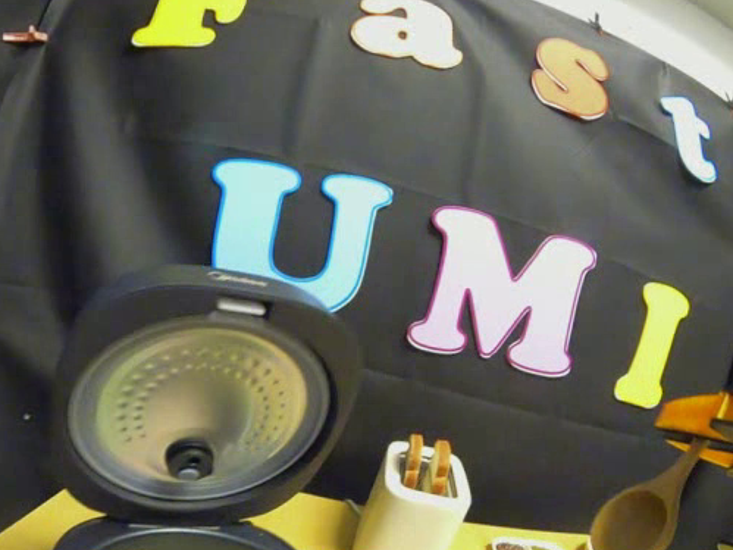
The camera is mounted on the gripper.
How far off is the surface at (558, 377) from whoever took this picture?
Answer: about 89.8 cm
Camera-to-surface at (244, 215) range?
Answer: about 86.3 cm
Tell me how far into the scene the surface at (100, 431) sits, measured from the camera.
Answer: about 29.8 cm
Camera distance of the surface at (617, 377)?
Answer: about 91.2 cm
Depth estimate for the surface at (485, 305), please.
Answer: about 89.6 cm
